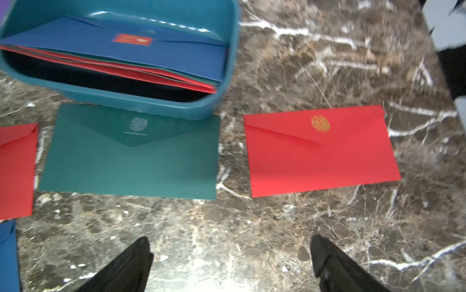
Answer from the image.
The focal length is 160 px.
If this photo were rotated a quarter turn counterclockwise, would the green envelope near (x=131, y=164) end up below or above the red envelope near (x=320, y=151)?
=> Below
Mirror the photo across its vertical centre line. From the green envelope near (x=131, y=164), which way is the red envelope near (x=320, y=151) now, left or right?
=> Left
